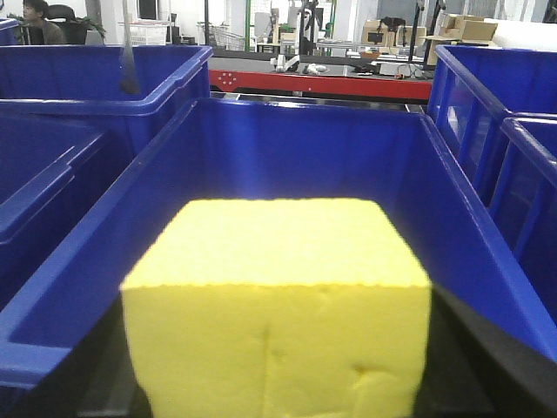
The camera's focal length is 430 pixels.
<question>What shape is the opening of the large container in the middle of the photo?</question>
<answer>Roughly rectangular</answer>
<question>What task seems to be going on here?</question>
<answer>Probably picking or sorting items with bins</answer>
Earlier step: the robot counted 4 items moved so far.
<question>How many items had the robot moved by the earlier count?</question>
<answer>The robot had moved 4 items by that count.</answer>
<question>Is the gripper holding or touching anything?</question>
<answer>No gripper fingers can be clearly seen, so it's not clear whether the blurry yellow object up close is being held or is part of the gripper.</answer>
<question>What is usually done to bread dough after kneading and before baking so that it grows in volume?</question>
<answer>It is left to rise</answer>
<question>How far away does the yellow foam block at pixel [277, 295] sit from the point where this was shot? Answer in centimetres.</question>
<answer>7.4 cm</answer>
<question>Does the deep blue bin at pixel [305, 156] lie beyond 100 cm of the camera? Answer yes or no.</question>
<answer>no</answer>
